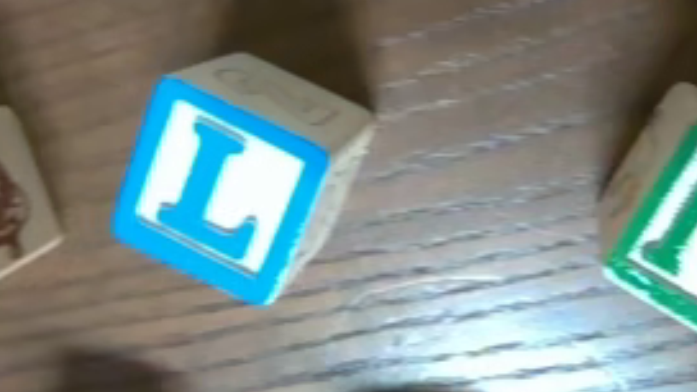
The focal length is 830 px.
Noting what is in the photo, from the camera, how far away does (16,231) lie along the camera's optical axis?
172 mm

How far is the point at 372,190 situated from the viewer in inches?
6.44

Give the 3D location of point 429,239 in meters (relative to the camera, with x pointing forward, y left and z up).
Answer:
(0.163, -0.016, -0.008)

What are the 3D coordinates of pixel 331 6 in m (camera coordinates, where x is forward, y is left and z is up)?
(0.155, 0.002, 0.035)

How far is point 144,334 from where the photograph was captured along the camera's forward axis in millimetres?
187

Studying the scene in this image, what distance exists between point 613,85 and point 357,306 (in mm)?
68

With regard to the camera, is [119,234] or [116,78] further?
[116,78]

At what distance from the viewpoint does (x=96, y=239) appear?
183 millimetres

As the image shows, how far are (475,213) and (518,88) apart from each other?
2.6cm

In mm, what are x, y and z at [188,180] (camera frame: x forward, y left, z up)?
(139, 25, 3)

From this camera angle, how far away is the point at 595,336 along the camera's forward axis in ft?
0.524

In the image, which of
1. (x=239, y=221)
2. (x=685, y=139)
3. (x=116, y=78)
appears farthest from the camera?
(x=116, y=78)

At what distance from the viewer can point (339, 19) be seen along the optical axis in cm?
15.6

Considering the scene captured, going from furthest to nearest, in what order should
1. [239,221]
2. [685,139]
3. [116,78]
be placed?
[116,78] → [239,221] → [685,139]

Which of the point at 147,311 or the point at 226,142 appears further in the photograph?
the point at 147,311

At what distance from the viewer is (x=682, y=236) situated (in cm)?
11.9

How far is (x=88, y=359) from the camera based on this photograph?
19.2 centimetres

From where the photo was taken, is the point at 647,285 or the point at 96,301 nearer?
the point at 647,285

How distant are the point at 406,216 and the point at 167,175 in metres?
0.047

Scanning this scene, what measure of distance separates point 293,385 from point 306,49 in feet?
0.233

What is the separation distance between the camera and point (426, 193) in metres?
0.161

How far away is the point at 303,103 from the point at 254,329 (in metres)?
0.056

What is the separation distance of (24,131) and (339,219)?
0.067 m
